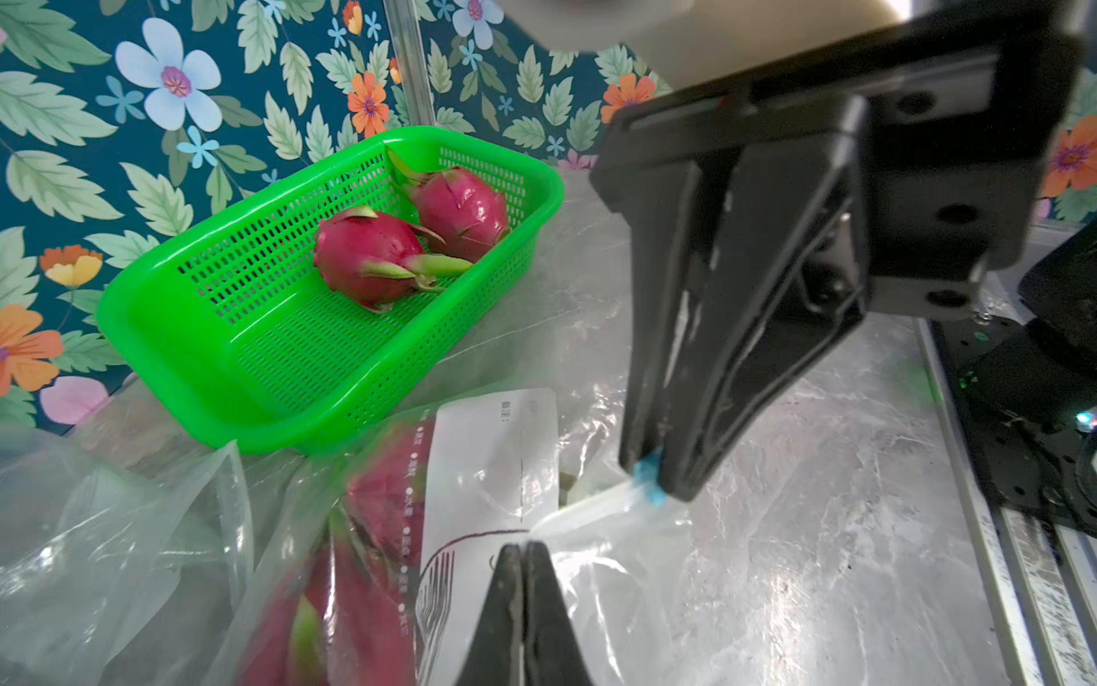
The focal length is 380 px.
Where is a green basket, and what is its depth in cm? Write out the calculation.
Location: (177, 332)
Edge pixels: (156, 396), (557, 173)
Span in the image = √((557 - 156)² + (396 - 173)²) = 459 px
True span ≈ 37.5 cm
Depth = focal length × true span / span in the image = 380 × 37.5 / 459 = 31.0 cm
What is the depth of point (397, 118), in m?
0.653
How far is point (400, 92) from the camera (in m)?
0.646
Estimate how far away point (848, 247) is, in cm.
9.3
